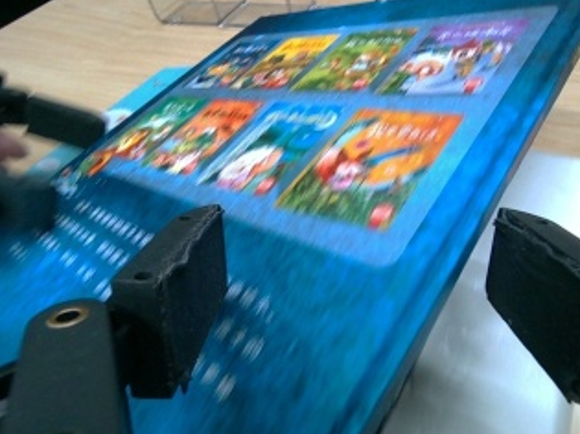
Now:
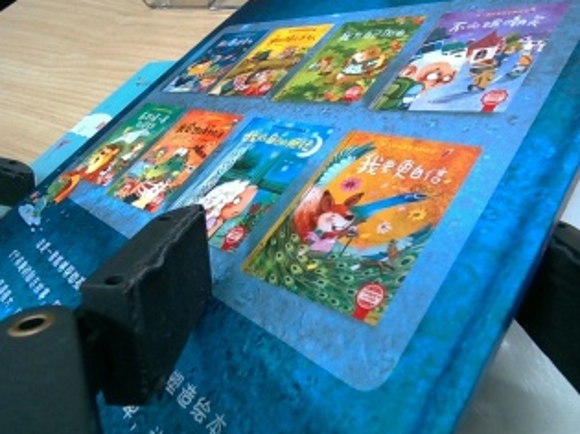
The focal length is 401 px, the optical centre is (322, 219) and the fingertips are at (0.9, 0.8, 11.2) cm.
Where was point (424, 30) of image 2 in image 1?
[417, 38]
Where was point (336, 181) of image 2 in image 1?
[349, 142]
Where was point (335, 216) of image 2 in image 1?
[350, 165]
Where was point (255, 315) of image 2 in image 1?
[289, 232]
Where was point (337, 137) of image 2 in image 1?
[349, 113]
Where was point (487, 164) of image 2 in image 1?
[467, 126]
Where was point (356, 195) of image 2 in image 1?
[367, 151]
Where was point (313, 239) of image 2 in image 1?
[334, 181]
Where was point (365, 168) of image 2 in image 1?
[373, 132]
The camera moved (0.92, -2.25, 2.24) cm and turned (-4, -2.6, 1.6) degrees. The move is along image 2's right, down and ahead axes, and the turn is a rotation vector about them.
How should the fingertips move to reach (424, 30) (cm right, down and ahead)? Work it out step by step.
Same point in image 1: (417, 38)
Lens distortion: small
Corrected for the turn = (417, 38) rotated by (4, 2.6, -1.6) degrees = (434, -2)
Parallax in y = -2 - 30 = -32 px
Pixels from centre = -2 - 219 = -221 px
Depth = (focal length * move down - pixels from centre * move ahead) / parallax = (401 * (-2.25) - (-221) * 2.24) / (-32) = (-902.25 - (-495.04)) / (-32) = -407.21 / (-32) = 12.7 cm
Right of the camera = (x - centre x) * depth / focal length = (424 - 322) * 12.7 / 401 = 3.2 cm
Down from the camera = (y - centre y) * depth / focal length = (30 - 219) * 12.7 / 401 = -6.0 cm
Offset = (right, down, depth) - fingertips = (3.2, -6.0, 12.7) - (0.9, 0.8, 11.2) = (2.3, -6.8, 1.5) cm
Would the fingertips close on that exact spot? no
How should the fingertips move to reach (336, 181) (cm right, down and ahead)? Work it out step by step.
Same point in image 1: (349, 142)
Lens distortion: small
Corrected for the turn = (349, 142) rotated by (4, 2.6, -1.6) degrees = (365, 111)
Parallax in y = 111 - 181 = -70 px
Pixels from centre = 111 - 219 = -108 px
Depth = (focal length * move down - pixels from centre * move ahead) / parallax = (401 * (-2.25) - (-108) * 2.24) / (-70) = (-902.25 - (-241.92)) / (-70) = -660.33 / (-70) = 9.4 cm
Right of the camera = (x - centre x) * depth / focal length = (336 - 322) * 9.4 / 401 = 0.3 cm
Down from the camera = (y - centre y) * depth / focal length = (181 - 219) * 9.4 / 401 = -0.9 cm
Offset = (right, down, depth) - fingertips = (0.3, -0.9, 9.4) - (0.9, 0.8, 11.2) = (-0.6, -1.7, -1.8) cm
Would the fingertips close on that exact spot? no
